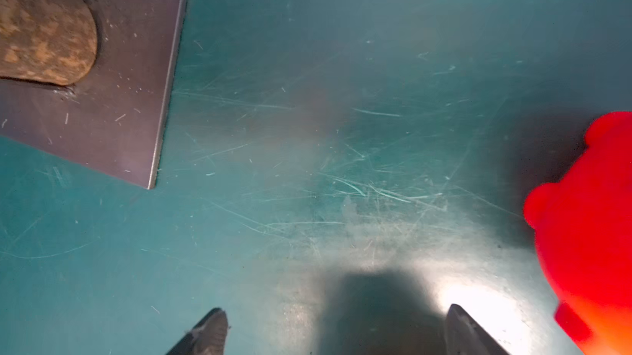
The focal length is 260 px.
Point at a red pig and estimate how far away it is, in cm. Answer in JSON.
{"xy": [622, 235], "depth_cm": 9.1}
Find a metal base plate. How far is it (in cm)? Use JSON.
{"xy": [129, 76], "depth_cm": 16.6}
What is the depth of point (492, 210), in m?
0.155
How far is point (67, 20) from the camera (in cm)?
14.7
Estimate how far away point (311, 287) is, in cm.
17.7
